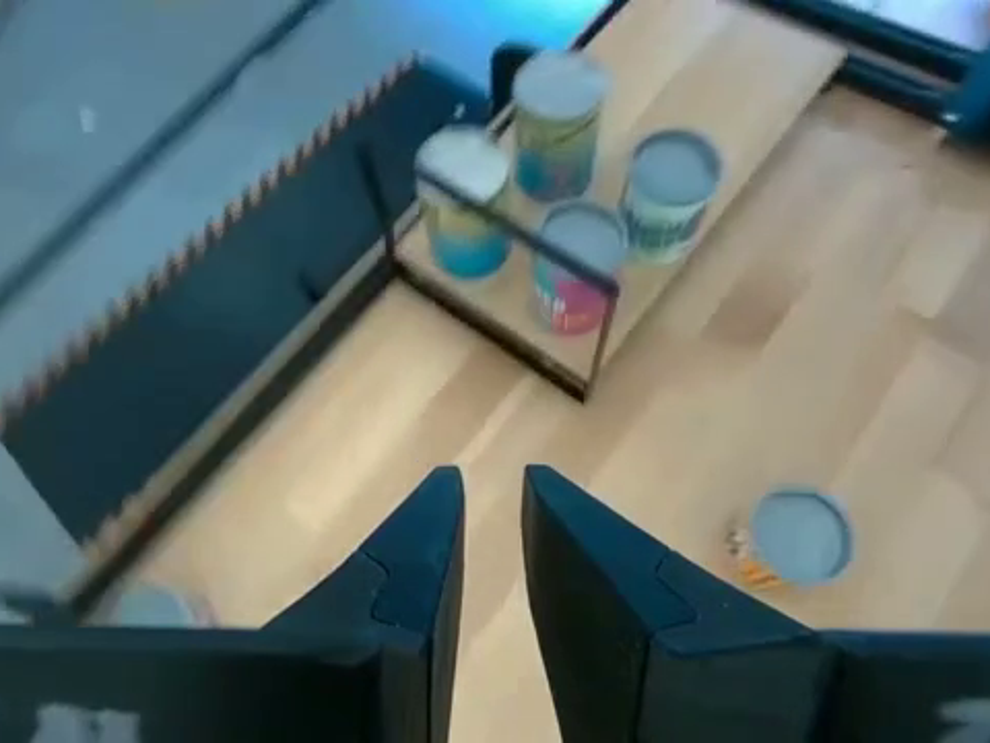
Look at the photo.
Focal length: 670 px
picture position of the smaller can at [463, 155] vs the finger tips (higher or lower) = higher
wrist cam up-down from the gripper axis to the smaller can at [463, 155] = up 0.042 meters
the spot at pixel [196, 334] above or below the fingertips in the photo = above
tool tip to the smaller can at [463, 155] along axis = 0.405 meters
